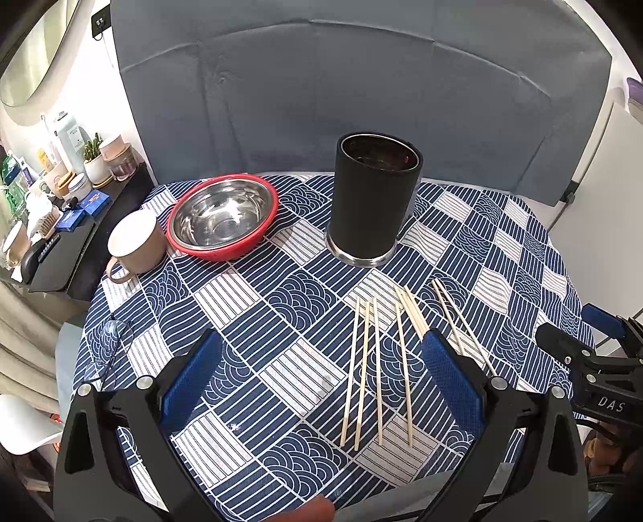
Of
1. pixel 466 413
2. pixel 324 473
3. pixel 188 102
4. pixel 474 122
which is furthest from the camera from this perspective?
pixel 474 122

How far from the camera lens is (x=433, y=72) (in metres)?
0.307

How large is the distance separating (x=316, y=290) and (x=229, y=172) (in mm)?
338

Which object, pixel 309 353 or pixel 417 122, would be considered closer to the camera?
pixel 309 353

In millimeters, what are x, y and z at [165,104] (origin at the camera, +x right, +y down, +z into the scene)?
(-303, -309, 341)

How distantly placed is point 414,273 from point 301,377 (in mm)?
223

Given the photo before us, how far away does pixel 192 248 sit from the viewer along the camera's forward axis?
0.987ft

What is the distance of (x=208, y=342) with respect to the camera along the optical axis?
97 millimetres

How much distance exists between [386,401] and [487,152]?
54.7 cm

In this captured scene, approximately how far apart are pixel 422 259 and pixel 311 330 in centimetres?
21.1

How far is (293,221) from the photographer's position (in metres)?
0.421

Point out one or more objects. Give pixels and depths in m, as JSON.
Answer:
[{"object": "beige mug", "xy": [137, 245], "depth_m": 0.293}, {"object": "tall black cylindrical holder", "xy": [376, 199], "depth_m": 0.276}, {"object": "grey-blue backdrop", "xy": [362, 100], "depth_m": 0.371}, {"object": "blue patterned tablecloth", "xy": [249, 313], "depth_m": 0.314}]

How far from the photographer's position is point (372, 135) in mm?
304

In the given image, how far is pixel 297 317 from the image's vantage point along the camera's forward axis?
314mm

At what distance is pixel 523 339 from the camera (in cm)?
28.7

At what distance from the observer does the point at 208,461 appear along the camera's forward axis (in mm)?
192

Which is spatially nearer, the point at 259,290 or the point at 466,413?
the point at 466,413

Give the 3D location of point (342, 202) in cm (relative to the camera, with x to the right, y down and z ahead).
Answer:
(2.8, -7.6, 30.6)
